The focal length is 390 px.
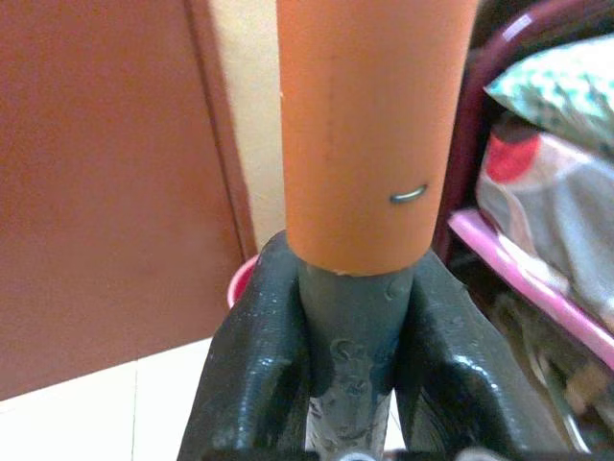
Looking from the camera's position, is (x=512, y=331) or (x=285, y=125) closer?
(x=285, y=125)

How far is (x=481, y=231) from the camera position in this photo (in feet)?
2.719

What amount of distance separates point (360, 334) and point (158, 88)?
754 millimetres

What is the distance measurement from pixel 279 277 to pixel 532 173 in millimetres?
754

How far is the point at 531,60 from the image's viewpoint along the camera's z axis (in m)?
0.694

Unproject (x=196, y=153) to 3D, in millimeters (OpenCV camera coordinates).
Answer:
(-233, -155, 793)

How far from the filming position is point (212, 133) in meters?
0.783

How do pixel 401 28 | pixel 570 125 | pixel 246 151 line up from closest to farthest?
1. pixel 401 28
2. pixel 570 125
3. pixel 246 151

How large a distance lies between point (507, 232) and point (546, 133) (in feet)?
0.674

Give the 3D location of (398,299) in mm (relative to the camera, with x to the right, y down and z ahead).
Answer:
(14, 11, 64)

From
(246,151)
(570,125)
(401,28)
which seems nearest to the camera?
(401,28)

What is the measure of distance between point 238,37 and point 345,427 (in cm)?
74.6

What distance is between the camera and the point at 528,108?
2.266 ft

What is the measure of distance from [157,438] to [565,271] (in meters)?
0.883

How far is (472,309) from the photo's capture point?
0.065 metres

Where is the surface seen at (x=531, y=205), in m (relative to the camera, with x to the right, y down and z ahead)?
(0.402, -0.045, 0.710)

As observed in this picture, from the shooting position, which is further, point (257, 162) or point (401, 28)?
point (257, 162)

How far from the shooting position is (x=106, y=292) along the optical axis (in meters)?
0.884

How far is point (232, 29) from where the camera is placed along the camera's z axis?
0.694 m

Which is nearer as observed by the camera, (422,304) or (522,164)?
(422,304)

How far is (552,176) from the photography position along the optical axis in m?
0.664

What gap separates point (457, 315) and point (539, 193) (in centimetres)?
73.8

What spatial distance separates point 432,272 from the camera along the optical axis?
0.071 metres
